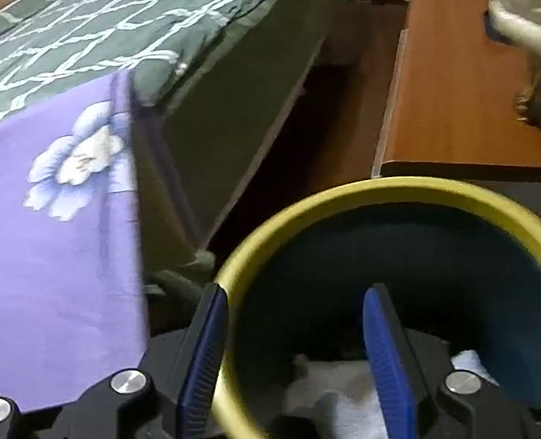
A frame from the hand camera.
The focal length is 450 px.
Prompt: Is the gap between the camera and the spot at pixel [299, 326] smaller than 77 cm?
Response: yes

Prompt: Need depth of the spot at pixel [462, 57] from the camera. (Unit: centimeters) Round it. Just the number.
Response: 70

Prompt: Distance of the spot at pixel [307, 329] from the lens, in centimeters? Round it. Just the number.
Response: 37

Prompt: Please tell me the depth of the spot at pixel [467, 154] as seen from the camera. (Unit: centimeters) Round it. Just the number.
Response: 52

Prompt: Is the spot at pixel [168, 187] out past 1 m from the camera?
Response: no

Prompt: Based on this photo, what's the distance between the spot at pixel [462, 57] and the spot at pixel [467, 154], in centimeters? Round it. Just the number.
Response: 28

